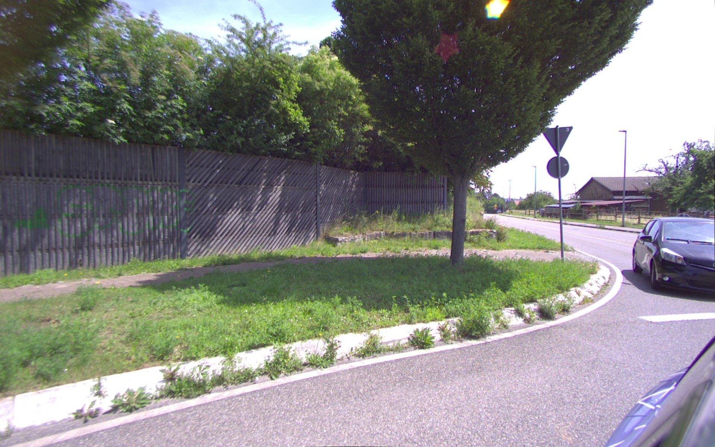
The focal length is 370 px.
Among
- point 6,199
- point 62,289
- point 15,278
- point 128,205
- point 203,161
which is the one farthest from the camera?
point 203,161

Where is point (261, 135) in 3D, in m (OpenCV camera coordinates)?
(-2.93, -2.59, 11.89)

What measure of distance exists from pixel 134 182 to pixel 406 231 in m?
9.89

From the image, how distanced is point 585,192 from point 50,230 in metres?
78.2

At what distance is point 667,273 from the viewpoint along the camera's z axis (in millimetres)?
7379

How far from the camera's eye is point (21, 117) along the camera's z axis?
742 cm

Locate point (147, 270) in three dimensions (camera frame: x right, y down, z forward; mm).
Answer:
(-4625, 1111, 8343)

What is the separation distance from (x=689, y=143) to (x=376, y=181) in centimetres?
4469

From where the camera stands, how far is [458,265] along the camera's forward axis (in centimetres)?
794

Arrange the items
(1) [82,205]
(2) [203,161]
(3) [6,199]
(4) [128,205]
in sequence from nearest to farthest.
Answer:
(3) [6,199] < (1) [82,205] < (4) [128,205] < (2) [203,161]

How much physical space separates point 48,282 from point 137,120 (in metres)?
3.86

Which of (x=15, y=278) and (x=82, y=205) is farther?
(x=82, y=205)

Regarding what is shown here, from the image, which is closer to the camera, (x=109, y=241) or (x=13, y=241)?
(x=13, y=241)

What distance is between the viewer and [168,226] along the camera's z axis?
9.72m

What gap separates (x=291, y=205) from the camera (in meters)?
12.8

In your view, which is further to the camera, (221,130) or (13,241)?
(221,130)

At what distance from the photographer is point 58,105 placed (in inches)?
299

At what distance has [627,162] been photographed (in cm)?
3176

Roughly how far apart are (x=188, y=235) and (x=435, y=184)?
1148cm

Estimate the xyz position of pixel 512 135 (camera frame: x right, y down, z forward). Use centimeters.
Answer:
(361, -180, 832)

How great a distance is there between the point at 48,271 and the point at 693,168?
56820mm

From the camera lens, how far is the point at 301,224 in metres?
13.2

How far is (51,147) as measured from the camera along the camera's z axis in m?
7.95
